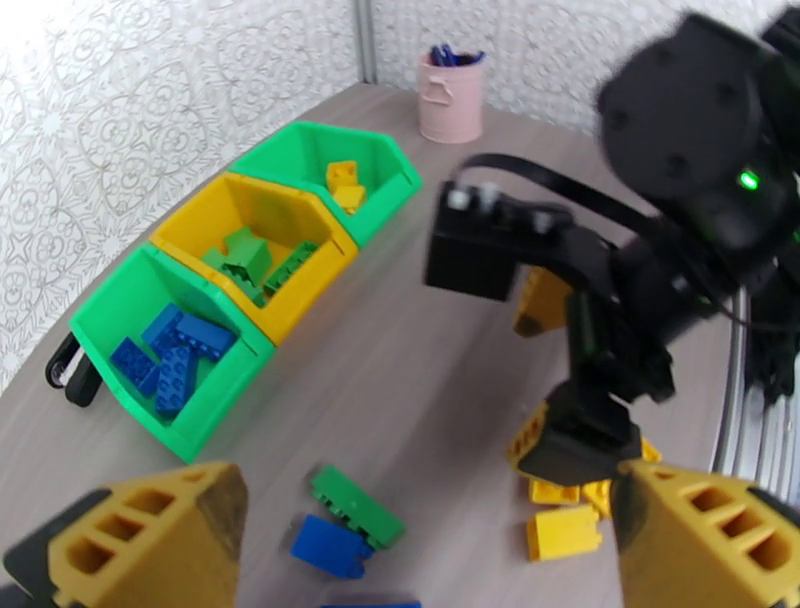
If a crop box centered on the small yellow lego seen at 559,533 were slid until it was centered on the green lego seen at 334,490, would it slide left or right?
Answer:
left
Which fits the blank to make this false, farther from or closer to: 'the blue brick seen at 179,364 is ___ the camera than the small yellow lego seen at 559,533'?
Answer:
closer to
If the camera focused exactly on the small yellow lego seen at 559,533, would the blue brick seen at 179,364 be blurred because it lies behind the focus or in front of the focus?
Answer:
behind the focus
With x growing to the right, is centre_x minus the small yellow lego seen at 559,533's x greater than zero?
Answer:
no
